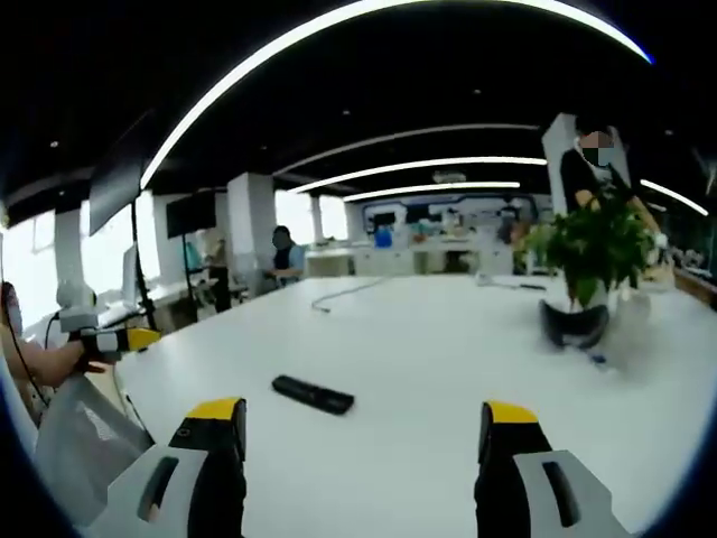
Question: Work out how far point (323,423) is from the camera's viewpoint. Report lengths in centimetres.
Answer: 28.1 centimetres

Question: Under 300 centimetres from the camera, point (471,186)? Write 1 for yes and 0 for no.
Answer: 0

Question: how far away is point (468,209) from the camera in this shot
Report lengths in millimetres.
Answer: 4399 millimetres

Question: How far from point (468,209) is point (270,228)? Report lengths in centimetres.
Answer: 390.5 centimetres

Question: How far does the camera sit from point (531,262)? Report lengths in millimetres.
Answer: 2064 millimetres

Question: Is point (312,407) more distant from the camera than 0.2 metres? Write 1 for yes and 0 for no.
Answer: 1

